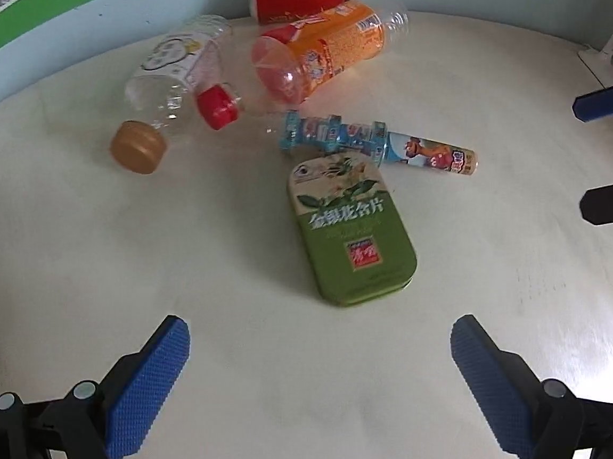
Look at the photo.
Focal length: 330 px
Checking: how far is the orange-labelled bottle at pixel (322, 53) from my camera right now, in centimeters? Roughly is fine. About 23 centimeters from the camera.
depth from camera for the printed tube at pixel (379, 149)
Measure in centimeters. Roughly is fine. Depth: 22 centimeters.
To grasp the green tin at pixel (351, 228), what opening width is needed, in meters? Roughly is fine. Approximately 0.06 meters.
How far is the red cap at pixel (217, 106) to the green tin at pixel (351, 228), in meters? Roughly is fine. Estimated: 0.13 meters.
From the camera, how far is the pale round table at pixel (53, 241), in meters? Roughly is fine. Its depth is about 0.20 meters.
